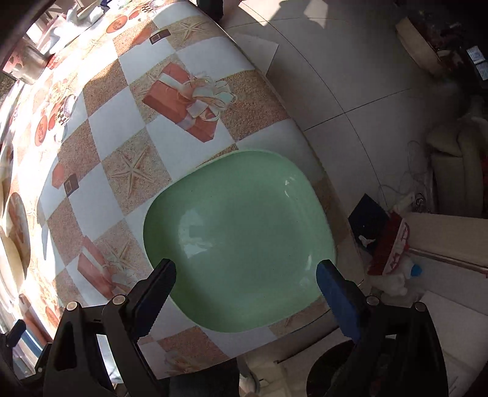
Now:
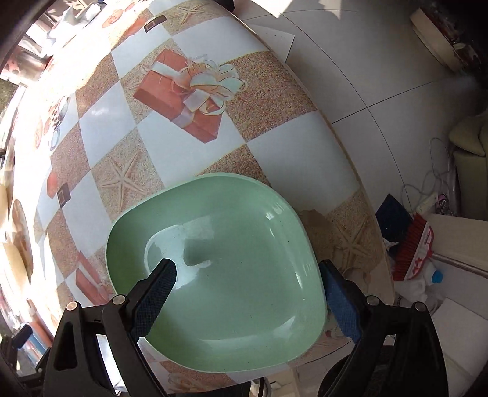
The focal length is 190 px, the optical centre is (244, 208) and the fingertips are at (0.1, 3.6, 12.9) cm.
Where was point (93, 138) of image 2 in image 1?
[103, 134]
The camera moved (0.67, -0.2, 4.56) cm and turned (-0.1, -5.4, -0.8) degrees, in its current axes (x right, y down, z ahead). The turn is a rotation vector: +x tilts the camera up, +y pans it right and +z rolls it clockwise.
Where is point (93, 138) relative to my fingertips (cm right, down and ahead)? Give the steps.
Same point in image 1: (103, 134)
Lens distortion: too large to triangulate
Depth: about 13.8 cm
Right of the camera: about -15.6 cm
Down from the camera: about -7.2 cm
From the fingertips = (right, down, depth) - fingertips = (-15.6, -7.2, 13.8) - (0.1, 3.6, 12.9) = (-15.7, -10.8, 0.9) cm
Between the fingers? no
